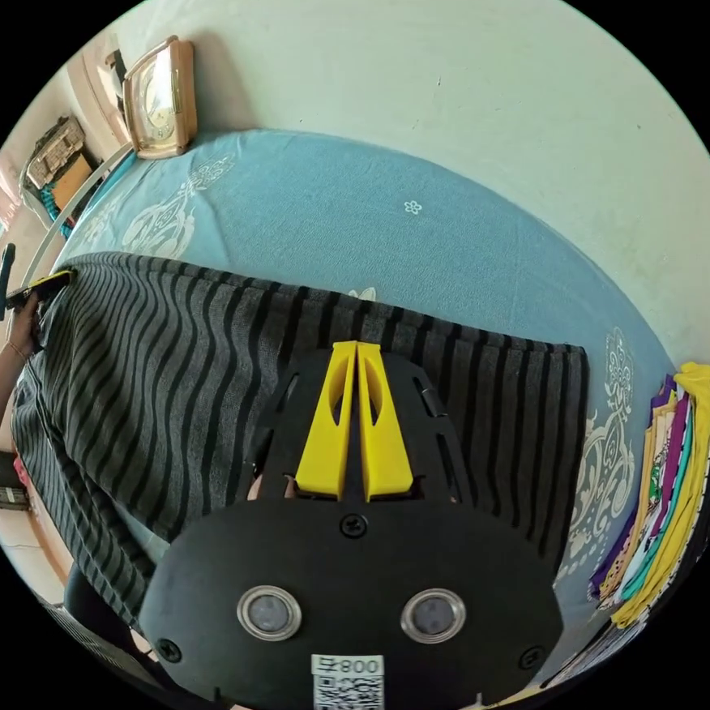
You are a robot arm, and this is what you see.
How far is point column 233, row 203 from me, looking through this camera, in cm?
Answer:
approx. 27.3 centimeters
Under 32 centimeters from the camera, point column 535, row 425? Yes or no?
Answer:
yes
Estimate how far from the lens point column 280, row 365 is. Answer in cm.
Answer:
approx. 18.4 centimeters
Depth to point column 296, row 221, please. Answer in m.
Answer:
approx. 0.257 meters
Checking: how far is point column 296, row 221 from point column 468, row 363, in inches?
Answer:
approx. 10.4 inches
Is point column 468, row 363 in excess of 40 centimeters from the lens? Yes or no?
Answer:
no
